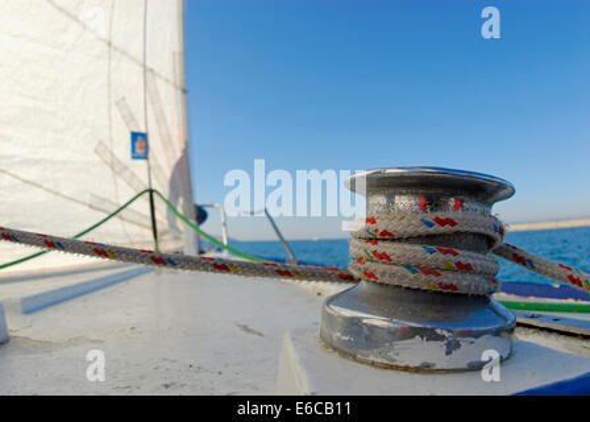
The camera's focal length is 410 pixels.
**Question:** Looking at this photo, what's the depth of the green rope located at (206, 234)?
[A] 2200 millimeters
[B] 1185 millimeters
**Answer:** B

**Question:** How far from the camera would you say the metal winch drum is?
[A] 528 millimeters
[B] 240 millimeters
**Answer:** B

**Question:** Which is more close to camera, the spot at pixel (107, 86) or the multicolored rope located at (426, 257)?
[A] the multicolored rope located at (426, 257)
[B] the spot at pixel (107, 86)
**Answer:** A

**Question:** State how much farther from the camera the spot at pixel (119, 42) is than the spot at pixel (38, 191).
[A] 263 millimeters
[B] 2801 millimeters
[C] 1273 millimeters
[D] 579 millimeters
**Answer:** A

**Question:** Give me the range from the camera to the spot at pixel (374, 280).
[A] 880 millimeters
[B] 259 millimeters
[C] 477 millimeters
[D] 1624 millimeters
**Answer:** B

